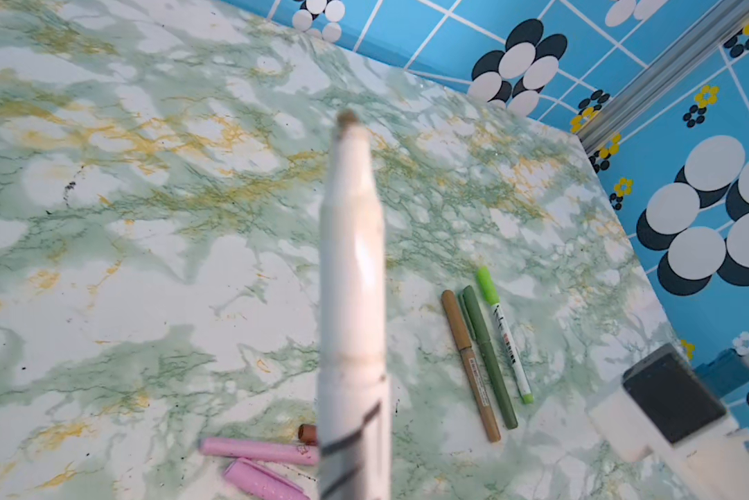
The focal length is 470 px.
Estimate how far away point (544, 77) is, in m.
0.739
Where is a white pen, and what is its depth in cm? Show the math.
Position in the image: (350, 384)
Edge pixels: (318, 436), (390, 436)
Apparent span = 390 - 318 = 72 px
Actual span ~ 1.0 cm
Depth = focal length * actual span / apparent span = 470 * 1.0 / 72 = 6.5 cm
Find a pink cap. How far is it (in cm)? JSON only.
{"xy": [249, 476], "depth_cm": 29.1}
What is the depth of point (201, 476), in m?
0.288
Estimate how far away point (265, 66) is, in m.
0.484
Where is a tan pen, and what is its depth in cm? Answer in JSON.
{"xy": [447, 297], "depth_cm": 45.9}
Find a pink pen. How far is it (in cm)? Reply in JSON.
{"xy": [290, 453], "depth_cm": 31.2}
